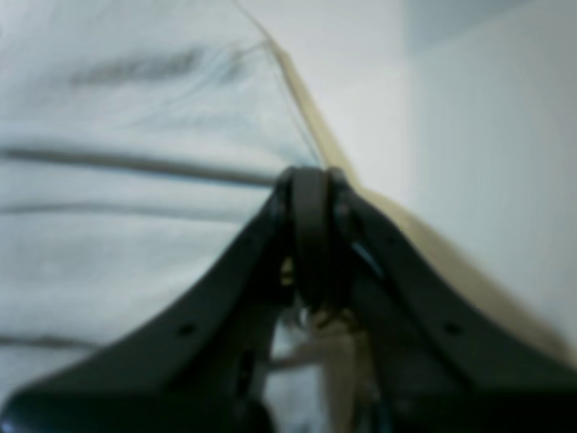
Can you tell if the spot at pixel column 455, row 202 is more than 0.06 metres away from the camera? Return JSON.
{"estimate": true}
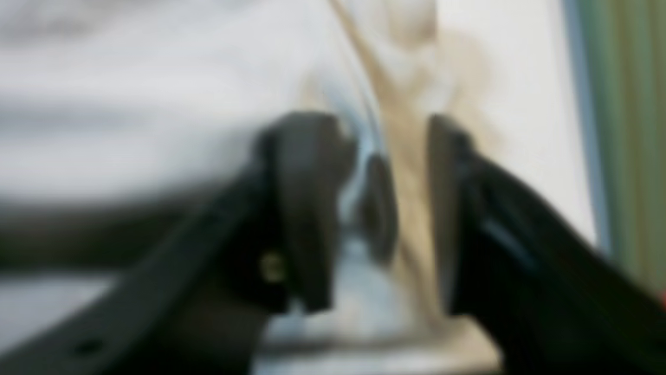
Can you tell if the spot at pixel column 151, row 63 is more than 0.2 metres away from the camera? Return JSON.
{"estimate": false}
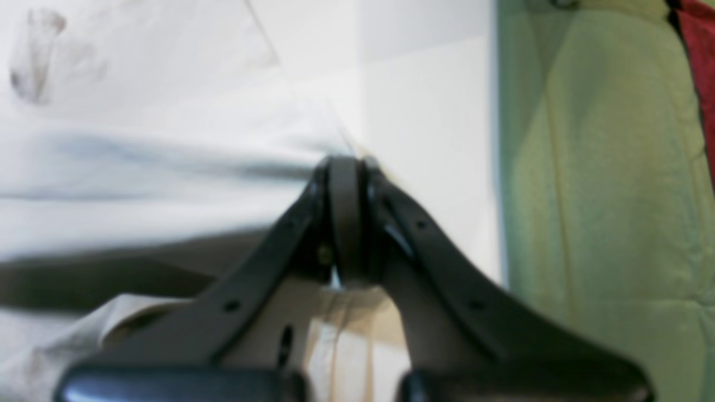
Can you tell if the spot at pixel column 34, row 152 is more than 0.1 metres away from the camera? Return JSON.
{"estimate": true}
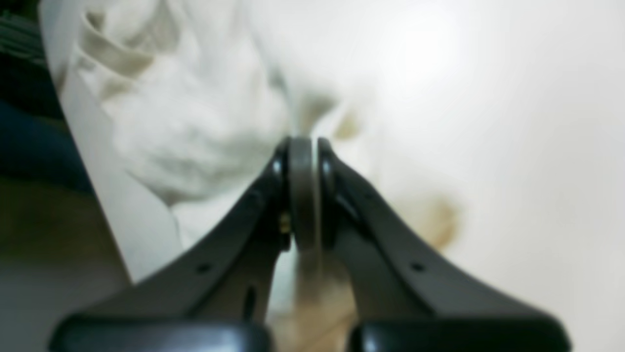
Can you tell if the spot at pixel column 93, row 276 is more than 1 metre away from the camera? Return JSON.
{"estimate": true}
